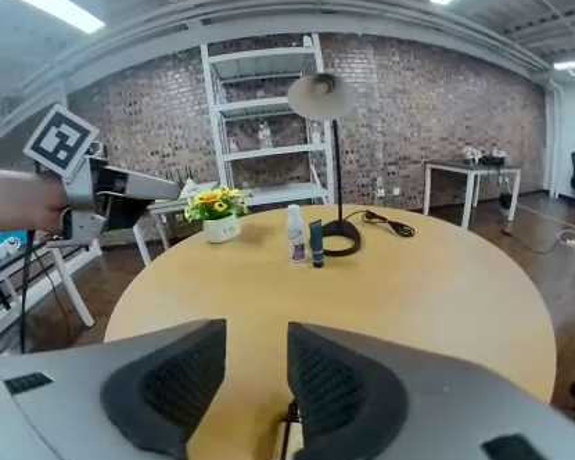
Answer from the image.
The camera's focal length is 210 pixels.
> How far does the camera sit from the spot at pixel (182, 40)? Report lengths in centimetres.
It's about 168.5 centimetres away.
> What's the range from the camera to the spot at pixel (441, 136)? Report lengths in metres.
The camera is 2.441 metres from the spot at pixel (441, 136).
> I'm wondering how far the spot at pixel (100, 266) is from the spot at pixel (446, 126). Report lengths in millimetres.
Approximately 5007 millimetres.
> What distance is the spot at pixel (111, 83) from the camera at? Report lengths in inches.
Roughly 67.9 inches from the viewpoint.
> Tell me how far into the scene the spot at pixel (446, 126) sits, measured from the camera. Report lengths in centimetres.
The camera is 239.9 centimetres from the spot at pixel (446, 126).
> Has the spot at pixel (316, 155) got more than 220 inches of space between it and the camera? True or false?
False
